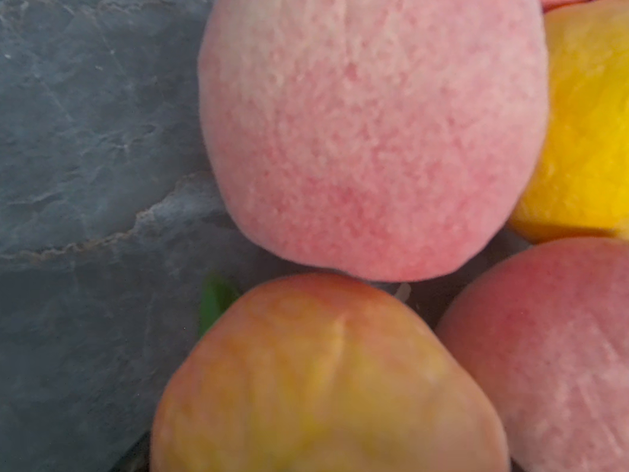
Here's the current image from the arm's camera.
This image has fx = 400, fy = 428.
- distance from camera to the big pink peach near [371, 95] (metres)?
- about 0.065 metres
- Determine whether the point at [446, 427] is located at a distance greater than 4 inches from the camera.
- no
